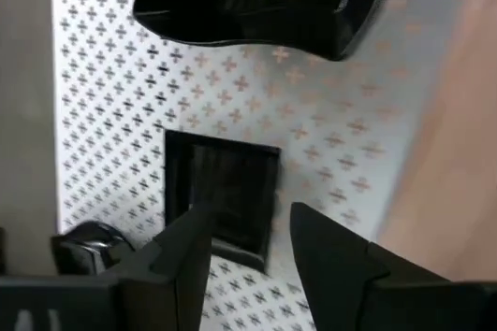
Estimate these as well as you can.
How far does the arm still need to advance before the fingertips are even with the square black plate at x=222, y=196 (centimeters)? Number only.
4.9
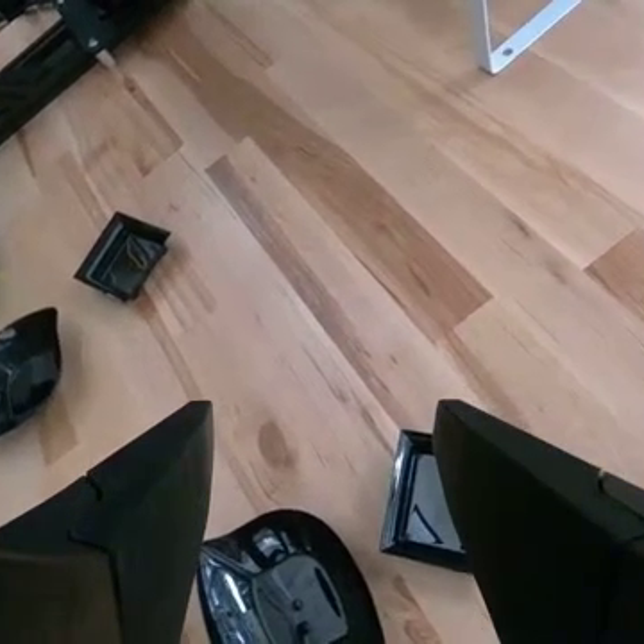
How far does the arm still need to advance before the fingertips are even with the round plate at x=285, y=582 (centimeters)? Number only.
13.0
